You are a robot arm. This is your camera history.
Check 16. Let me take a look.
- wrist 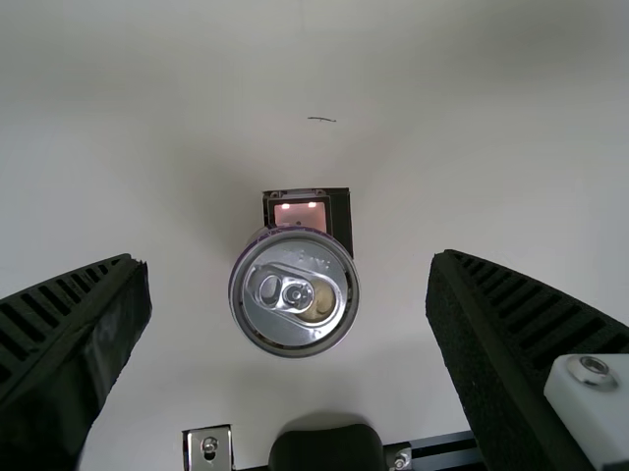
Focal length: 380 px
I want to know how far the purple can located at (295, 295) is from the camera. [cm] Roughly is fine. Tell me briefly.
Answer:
The depth is 18cm.
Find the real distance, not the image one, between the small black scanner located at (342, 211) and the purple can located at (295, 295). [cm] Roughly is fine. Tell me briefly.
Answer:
My estimate is 14cm.
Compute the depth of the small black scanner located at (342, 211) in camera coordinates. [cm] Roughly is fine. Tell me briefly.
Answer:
I'd say 32cm.
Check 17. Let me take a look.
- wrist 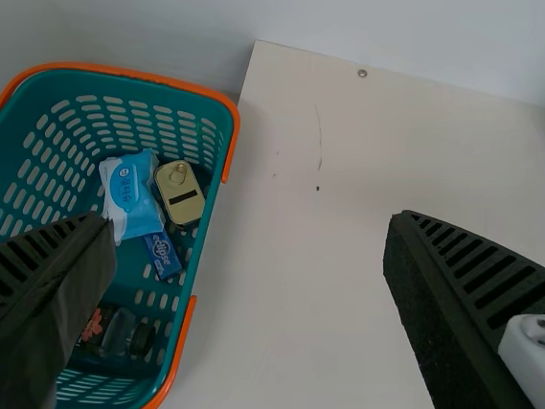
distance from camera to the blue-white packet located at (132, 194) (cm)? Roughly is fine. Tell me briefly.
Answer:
Somewhere near 54cm.
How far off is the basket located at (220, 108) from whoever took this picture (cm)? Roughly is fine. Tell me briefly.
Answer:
It's 46cm away.
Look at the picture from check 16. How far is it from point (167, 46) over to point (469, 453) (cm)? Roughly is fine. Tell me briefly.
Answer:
Just about 43cm.
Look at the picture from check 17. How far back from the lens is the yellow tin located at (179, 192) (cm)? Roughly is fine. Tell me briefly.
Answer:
Estimated at 56cm.
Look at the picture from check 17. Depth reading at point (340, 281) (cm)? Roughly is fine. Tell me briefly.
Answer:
Roughly 45cm.
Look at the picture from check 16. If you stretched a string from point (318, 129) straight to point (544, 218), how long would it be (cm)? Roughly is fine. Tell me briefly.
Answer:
About 22cm.
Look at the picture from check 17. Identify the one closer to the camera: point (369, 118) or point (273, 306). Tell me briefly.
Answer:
Point (273, 306).
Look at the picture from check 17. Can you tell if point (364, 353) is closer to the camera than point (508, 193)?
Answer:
Yes
